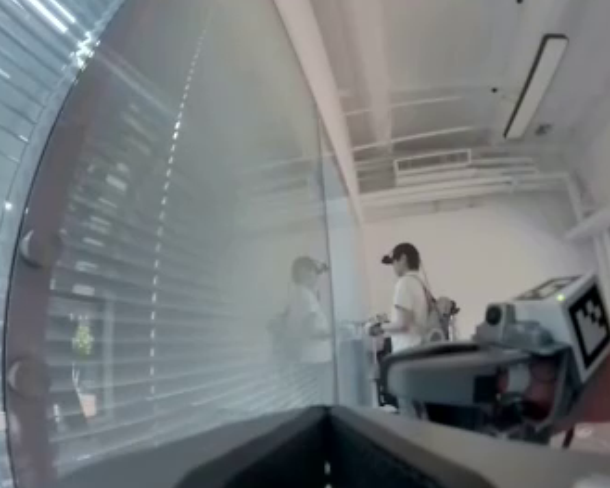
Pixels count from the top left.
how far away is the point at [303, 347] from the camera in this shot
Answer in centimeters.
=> 75.3
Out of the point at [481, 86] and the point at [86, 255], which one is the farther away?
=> point at [481, 86]
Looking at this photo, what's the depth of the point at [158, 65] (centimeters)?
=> 34.7
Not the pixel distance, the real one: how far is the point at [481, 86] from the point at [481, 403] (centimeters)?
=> 315.2
